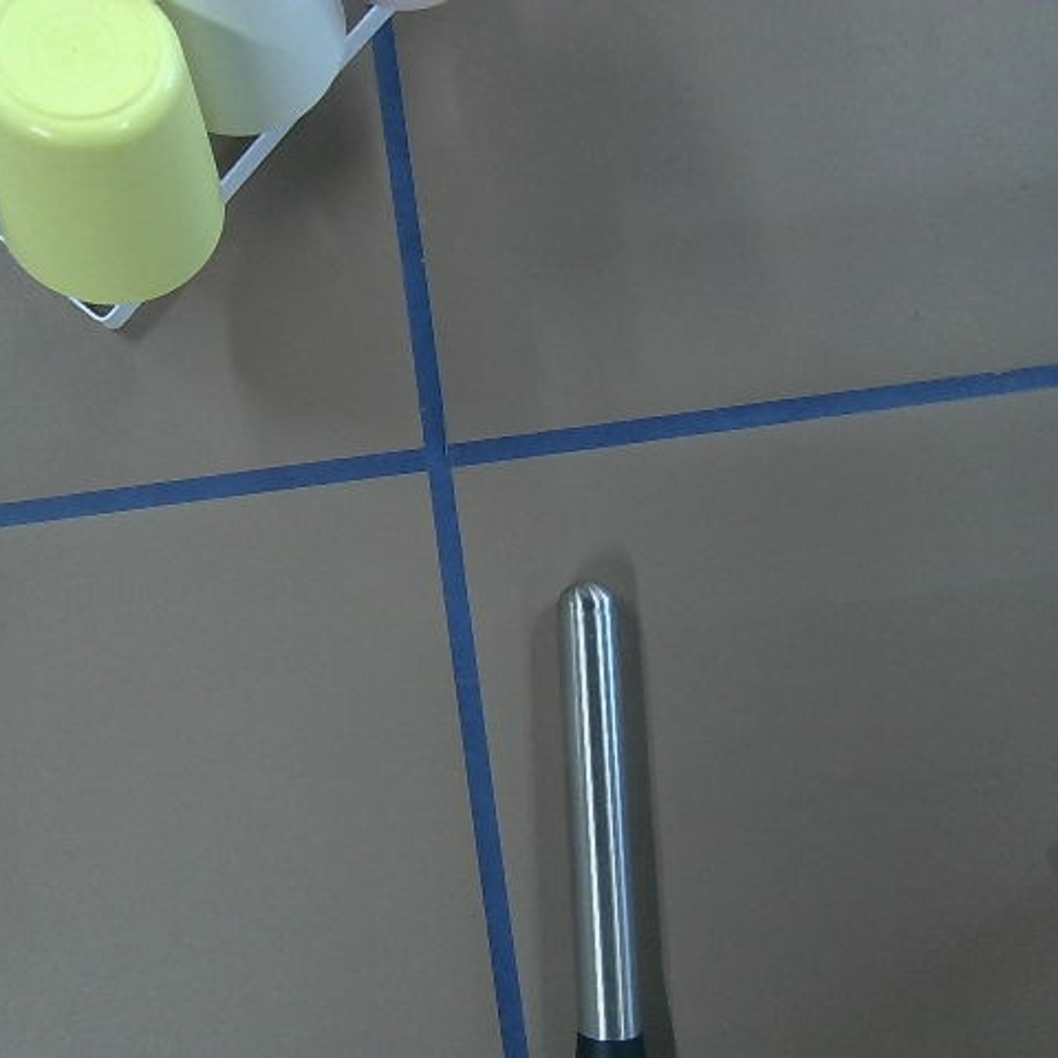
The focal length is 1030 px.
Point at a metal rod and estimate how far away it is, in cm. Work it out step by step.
Location: (609, 1003)
Edges: (570, 813), (623, 811)
Apparent size = √((623 - 570)² + (813 - 811)²) = 53 px
Physical size ≈ 2.1 cm
Depth = focal length × physical size / apparent size = 1030 × 2.1 / 53 = 40.8 cm
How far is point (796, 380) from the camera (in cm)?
42.6
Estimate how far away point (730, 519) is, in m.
0.423
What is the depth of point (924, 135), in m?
0.432
